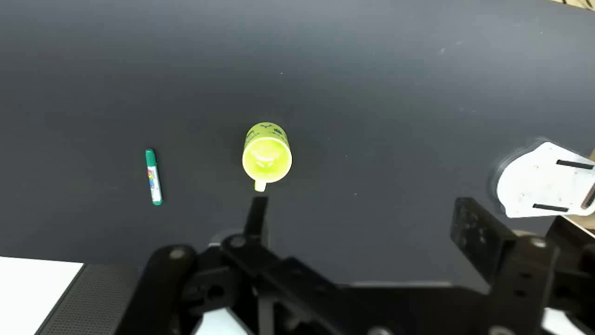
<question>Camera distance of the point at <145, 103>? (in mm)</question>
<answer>626 mm</answer>
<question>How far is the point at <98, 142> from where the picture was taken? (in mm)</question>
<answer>650 mm</answer>
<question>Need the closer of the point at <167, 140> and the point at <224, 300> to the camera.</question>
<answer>The point at <224, 300></answer>
